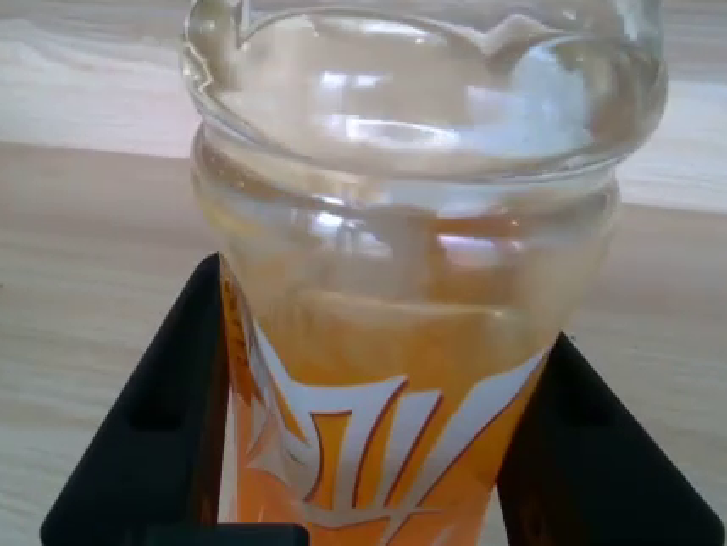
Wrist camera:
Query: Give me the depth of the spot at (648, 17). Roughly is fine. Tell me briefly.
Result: The camera is separated from the spot at (648, 17) by 368 mm.
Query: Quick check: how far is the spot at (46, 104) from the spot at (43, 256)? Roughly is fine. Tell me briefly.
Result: The distance from the spot at (46, 104) to the spot at (43, 256) is 189 mm.
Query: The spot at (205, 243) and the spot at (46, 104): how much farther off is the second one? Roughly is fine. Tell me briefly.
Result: Relative to the spot at (205, 243), the spot at (46, 104) is further back by 96 mm.
